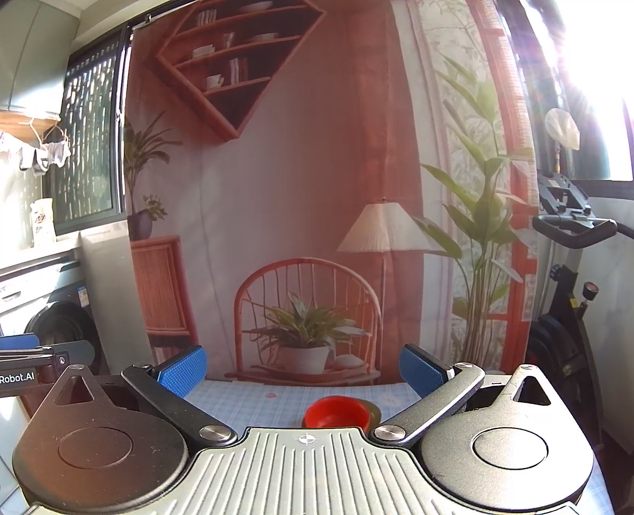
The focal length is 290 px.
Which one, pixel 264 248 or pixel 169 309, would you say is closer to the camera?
pixel 264 248

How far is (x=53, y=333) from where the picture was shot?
1.085 meters

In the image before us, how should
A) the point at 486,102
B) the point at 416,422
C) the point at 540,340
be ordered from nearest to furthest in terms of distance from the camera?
the point at 416,422, the point at 486,102, the point at 540,340

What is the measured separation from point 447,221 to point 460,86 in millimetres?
392

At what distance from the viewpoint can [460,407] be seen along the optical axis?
0.228 ft

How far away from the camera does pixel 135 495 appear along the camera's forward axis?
0.034 m

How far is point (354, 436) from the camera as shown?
0.056 meters

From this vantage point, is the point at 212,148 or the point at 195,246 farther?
the point at 195,246

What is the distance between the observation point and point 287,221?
75.1cm

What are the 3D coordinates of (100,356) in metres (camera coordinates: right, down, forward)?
(-1.097, 0.427, 1.275)

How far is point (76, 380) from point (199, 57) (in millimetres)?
940

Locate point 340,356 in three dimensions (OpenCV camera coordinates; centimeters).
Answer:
(10.5, 22.9, 82.8)

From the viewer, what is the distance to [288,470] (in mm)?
47

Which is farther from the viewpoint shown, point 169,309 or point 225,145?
point 169,309

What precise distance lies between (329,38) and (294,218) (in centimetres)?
52.7

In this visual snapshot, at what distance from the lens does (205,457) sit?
0.048m

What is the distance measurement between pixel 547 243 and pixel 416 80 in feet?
2.754

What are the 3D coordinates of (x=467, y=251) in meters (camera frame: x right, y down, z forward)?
(0.444, -0.069, 0.717)

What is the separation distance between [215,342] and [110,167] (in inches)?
45.85

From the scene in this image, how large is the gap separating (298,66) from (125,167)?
0.602 m

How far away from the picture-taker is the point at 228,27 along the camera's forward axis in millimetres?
629

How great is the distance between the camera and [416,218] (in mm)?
712

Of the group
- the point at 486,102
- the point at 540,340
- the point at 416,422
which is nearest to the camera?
the point at 416,422
